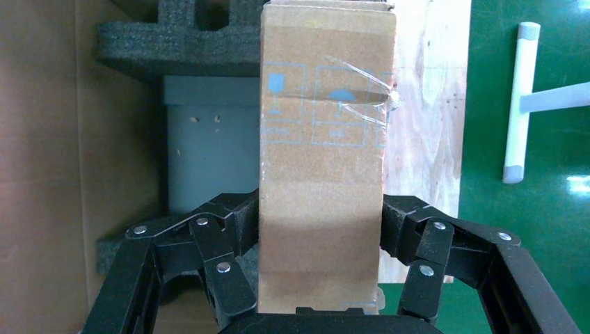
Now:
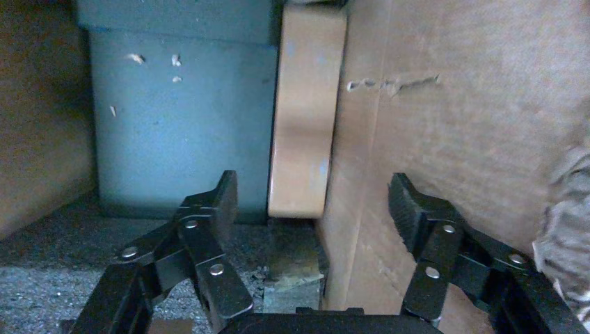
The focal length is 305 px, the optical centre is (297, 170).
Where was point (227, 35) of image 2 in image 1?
[247, 102]
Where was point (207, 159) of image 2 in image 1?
[237, 181]
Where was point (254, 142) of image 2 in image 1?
hidden
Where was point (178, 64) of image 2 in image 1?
[218, 121]
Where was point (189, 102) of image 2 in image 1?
[225, 144]
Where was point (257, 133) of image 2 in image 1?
hidden
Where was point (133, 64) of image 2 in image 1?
[192, 123]
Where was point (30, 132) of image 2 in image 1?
[131, 168]
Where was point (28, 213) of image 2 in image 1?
[128, 217]
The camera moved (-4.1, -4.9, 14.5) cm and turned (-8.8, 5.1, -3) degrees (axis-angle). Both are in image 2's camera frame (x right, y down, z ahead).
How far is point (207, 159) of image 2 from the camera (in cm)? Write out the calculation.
Same point in image 1: (237, 181)
Lens distortion: small
Without the rotation = (237, 181) rotated by (8.8, -5.1, 3) degrees = (208, 130)
Disparity in y = 130 - 159 = -29 px
Pixels from centre = 130 - 170 = -40 px
Depth = (focal length * move down - pixels from centre * move ahead) / disparity = (305 * (-4.9) - (-40) * 14.5) / (-29) = (-1494.5 - (-580)) / (-29) = -914.5 / (-29) = 31.5 cm
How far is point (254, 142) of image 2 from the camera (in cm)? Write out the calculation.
Same point in image 1: hidden, so can't triangulate
Depth ≈ 30.7 cm
